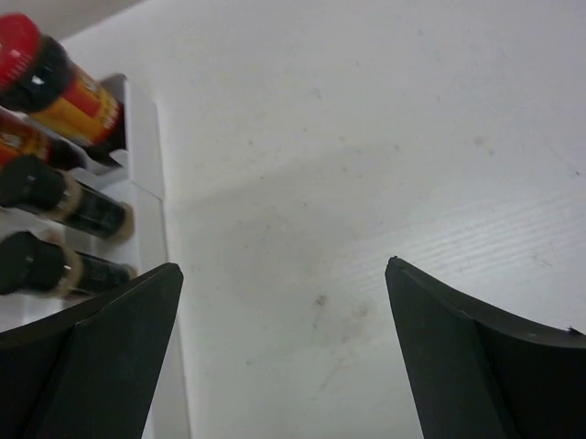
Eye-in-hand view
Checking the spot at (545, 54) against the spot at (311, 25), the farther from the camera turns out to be the spot at (311, 25).
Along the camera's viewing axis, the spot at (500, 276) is 24.1 cm out.
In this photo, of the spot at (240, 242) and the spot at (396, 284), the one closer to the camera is the spot at (396, 284).
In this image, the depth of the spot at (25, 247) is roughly 22.2 cm.
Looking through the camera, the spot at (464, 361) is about 8.1 cm away.
